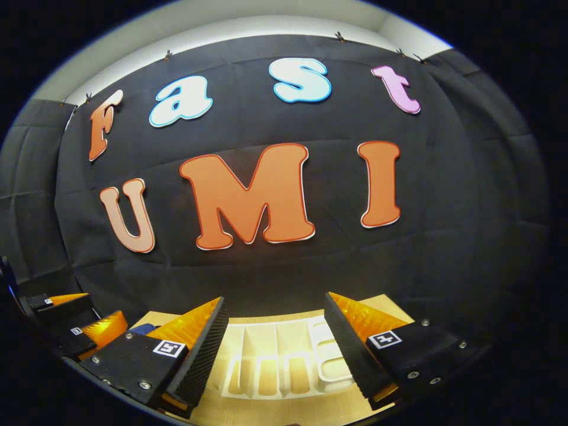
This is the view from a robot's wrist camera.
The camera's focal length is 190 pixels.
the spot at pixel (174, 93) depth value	405 millimetres.
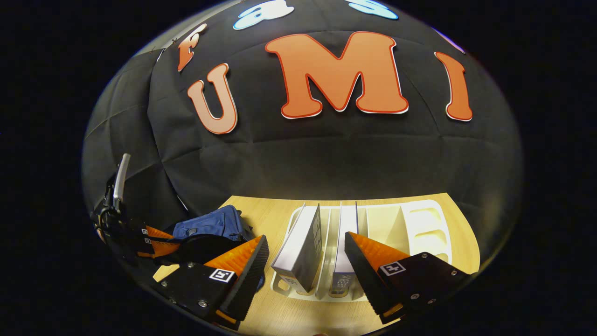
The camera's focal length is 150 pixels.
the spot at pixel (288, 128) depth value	415 millimetres.
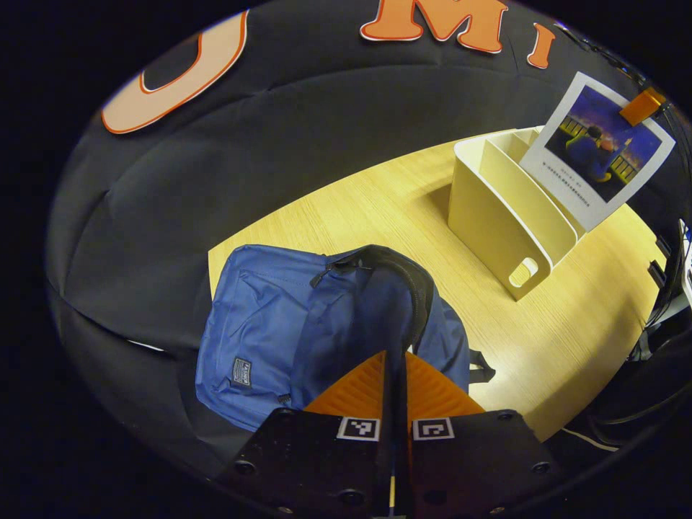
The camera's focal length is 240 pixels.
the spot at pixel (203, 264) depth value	560 millimetres.
